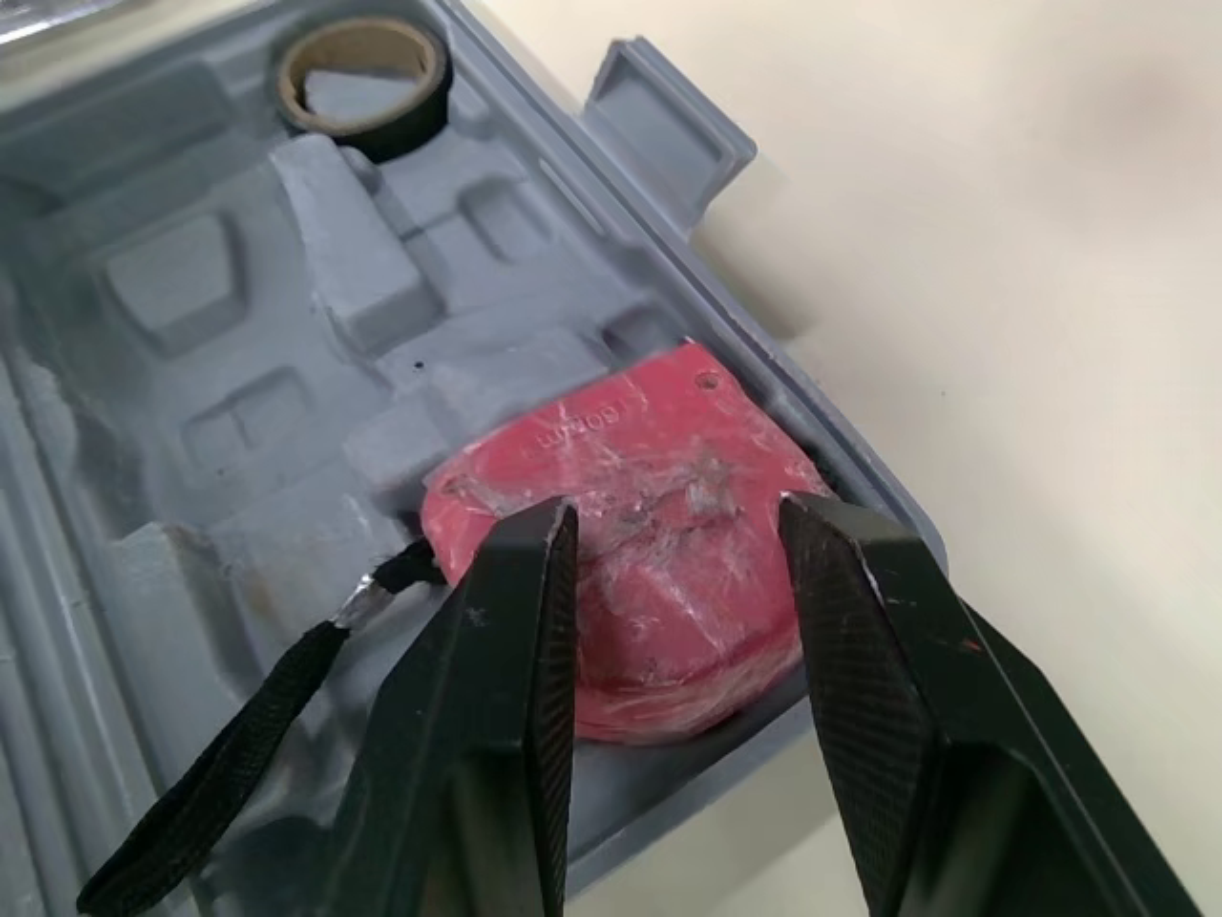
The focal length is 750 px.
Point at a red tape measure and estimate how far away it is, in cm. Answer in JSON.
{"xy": [669, 562], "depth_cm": 10.5}
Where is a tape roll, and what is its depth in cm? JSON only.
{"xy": [359, 79], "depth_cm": 17.9}
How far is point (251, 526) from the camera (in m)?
0.129
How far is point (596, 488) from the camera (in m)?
0.113
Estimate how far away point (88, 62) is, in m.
0.201
